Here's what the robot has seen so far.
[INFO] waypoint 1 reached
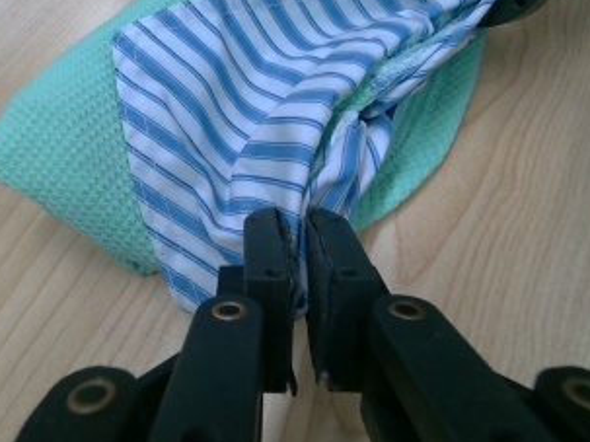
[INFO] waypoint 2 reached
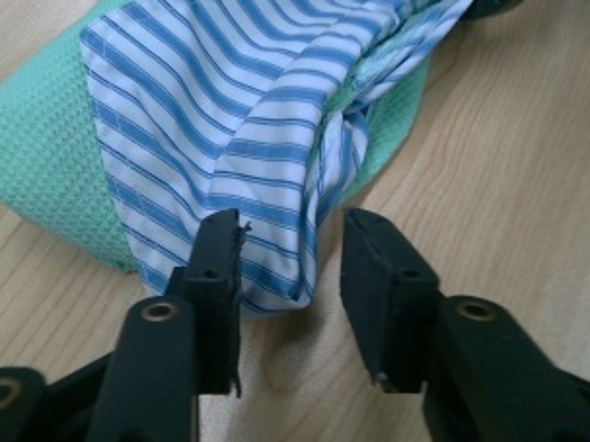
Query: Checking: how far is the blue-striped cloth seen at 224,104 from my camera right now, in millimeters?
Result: 130 millimeters
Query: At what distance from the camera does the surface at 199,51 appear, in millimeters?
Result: 133 millimeters
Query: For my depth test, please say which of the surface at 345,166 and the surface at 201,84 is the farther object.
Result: the surface at 201,84
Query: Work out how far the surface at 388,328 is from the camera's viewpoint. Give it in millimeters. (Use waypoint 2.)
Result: 76 millimeters
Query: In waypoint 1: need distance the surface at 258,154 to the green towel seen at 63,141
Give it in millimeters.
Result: 59 millimeters
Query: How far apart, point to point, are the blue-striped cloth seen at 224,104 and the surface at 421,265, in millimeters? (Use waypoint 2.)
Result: 82 millimeters
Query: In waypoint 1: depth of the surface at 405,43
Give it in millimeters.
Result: 115 millimeters
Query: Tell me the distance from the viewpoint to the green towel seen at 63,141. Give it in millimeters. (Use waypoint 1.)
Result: 115 millimeters
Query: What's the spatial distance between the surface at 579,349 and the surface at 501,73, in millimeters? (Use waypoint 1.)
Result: 89 millimeters
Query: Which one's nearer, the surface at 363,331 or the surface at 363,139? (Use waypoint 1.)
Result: the surface at 363,331
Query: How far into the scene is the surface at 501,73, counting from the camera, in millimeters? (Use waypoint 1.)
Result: 150 millimeters
